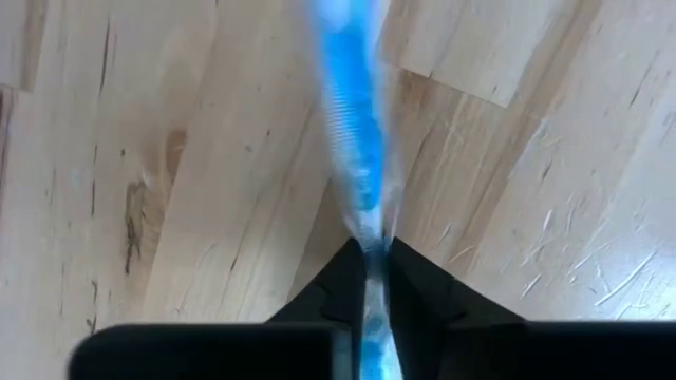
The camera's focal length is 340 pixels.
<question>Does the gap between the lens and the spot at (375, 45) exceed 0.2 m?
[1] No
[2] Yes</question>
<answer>1</answer>
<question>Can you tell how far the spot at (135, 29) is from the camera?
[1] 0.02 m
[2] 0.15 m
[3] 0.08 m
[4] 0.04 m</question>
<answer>3</answer>
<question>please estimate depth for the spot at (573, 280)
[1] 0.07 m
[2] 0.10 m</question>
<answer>2</answer>
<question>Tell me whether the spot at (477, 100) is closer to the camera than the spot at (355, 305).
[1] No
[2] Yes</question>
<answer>1</answer>
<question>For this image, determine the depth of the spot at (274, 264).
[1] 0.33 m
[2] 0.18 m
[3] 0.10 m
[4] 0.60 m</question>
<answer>3</answer>
